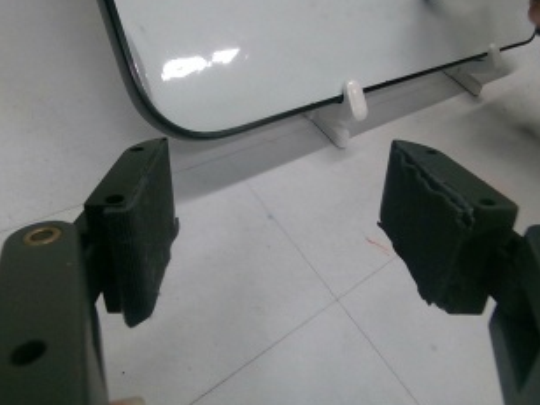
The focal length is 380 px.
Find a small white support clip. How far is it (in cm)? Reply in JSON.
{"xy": [332, 118], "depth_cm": 22.4}
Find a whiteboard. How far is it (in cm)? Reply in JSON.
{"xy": [239, 58], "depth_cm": 17.3}
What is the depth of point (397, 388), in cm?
15.2
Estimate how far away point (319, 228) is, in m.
0.191
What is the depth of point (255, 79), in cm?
17.8
